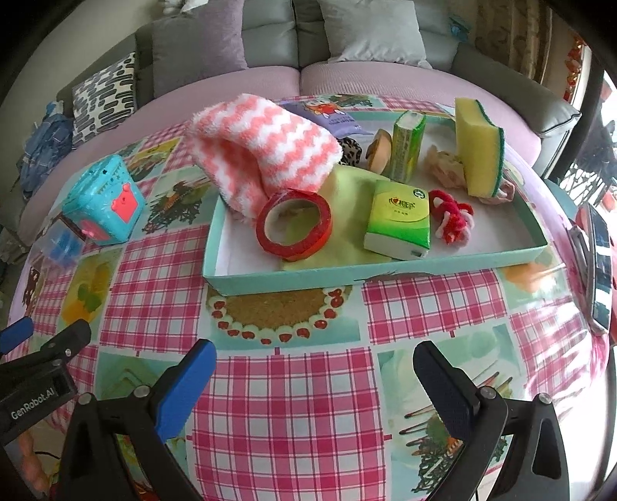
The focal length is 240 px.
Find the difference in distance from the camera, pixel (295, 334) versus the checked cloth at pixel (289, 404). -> Approximately 25 millimetres.
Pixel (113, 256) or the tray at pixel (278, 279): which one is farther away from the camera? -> Pixel (113, 256).
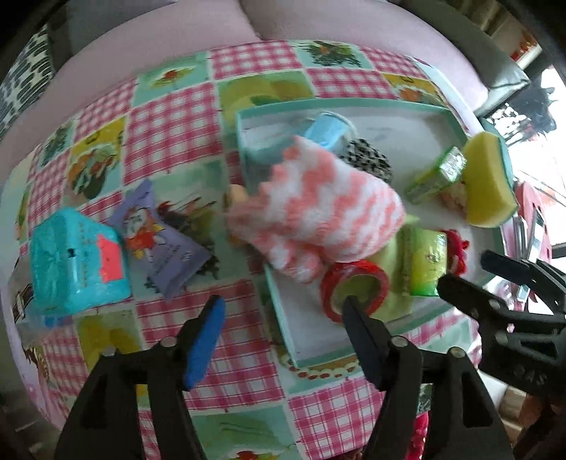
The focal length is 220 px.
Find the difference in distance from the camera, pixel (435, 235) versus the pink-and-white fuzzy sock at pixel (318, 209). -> Approximately 81 millimetres.
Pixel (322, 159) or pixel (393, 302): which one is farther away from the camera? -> Pixel (393, 302).
